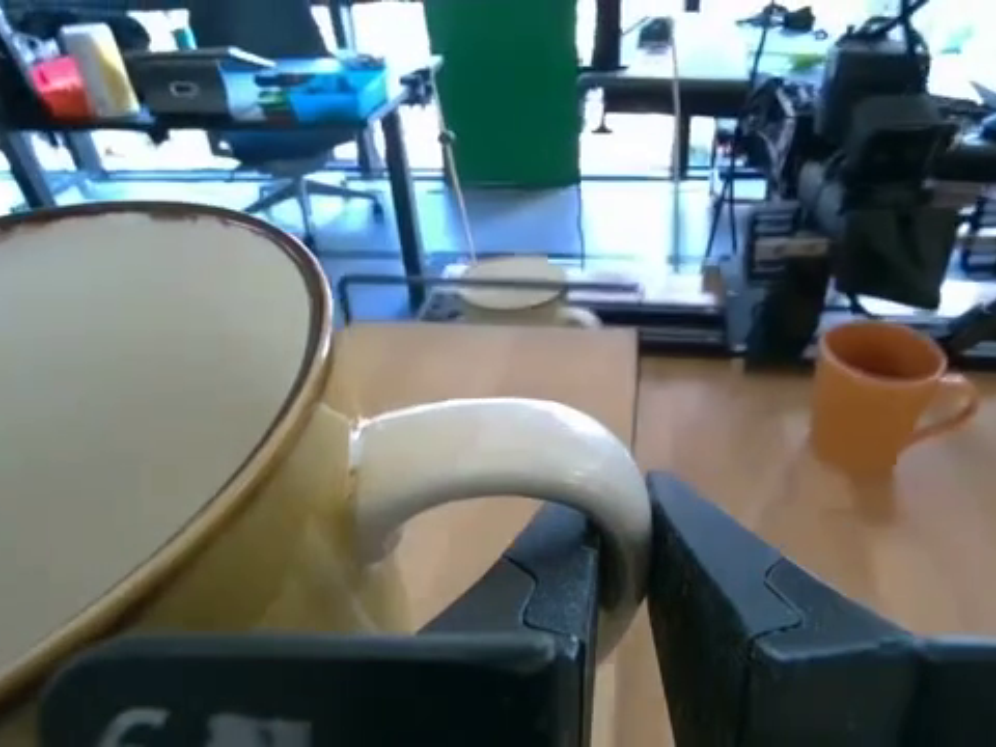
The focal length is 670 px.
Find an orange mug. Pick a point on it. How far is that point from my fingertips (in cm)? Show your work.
Where the fingertips would meet: at (616, 497), depth ~ 11.0 cm
Orange mug: at (882, 401), depth ~ 49.0 cm
Ahead = object depth - fingertip depth = 49.0 - 11.0 = 38.0 cm
Right of the fingertips ~ 23.1 cm
Down from the fingertips ~ -0.4 cm
Distance = sqrt(ahead**2 + right**2 + down**2) = sqrt(38.0**2 + 23.1**2 + (-0.4)**2) = 44.5 cm
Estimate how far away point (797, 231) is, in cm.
44.6
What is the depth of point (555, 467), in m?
0.08
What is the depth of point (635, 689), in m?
0.40
